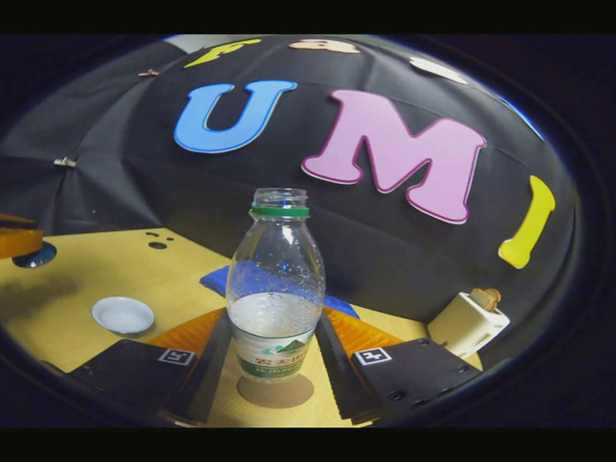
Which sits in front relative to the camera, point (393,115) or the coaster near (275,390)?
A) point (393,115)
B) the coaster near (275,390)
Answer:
B
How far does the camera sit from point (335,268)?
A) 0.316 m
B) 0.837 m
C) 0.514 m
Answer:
C
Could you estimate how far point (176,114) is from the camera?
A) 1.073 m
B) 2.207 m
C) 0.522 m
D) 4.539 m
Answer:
C
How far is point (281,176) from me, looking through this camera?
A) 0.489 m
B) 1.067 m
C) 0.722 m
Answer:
A
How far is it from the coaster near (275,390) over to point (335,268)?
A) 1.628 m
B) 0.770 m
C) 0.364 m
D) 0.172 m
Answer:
C
